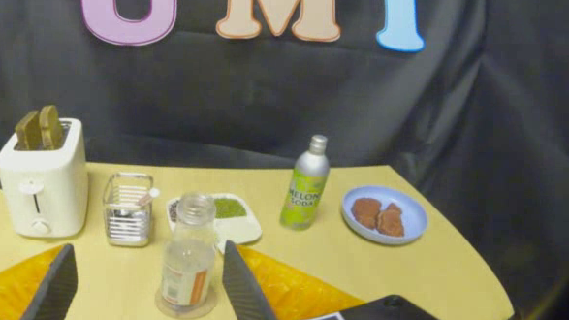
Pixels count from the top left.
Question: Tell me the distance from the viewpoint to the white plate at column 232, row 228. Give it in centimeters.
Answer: 52.5 centimetres

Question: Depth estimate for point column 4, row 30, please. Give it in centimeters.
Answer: 51.7 centimetres

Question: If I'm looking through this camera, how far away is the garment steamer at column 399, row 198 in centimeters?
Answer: I'd need a view that shows the garment steamer, and this one doesn't.

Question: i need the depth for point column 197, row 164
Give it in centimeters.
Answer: 85.2 centimetres

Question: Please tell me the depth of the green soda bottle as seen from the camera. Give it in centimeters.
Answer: 52.8 centimetres

